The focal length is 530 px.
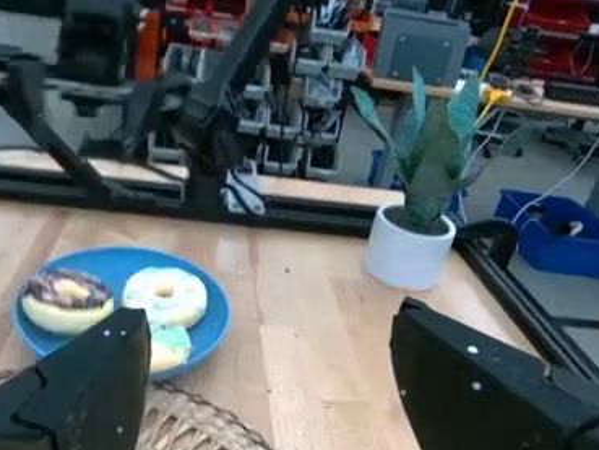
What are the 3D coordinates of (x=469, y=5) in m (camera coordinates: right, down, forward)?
(1.144, -1.501, 3.808)

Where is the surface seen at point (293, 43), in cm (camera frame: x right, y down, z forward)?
(-3.2, -71.2, 208.0)

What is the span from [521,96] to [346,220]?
1876mm

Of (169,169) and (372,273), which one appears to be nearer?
(372,273)

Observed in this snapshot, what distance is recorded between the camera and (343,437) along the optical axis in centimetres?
42.5

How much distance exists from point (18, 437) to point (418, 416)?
0.069 meters

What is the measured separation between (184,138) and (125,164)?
0.220m

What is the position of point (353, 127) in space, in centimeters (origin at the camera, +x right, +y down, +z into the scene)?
(34.4, -65.5, 363.2)

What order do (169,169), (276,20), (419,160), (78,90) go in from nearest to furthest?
(78,90)
(419,160)
(276,20)
(169,169)

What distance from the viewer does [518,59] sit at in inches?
104.98

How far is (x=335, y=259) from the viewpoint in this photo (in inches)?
26.74

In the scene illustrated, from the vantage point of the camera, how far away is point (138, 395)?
0.090 m

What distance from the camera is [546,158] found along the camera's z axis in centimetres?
389.0

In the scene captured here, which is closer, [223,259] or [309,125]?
[223,259]

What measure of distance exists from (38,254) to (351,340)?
35.2 centimetres

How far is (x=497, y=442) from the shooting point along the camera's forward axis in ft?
0.249

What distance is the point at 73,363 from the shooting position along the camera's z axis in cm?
7.1

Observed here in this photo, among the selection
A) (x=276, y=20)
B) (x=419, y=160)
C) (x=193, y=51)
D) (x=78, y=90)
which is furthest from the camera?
(x=193, y=51)

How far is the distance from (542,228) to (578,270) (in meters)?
0.278

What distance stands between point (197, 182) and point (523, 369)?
2.068 feet

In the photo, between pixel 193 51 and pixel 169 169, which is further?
pixel 193 51

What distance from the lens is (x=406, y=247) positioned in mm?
626

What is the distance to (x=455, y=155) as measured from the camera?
57.3 centimetres
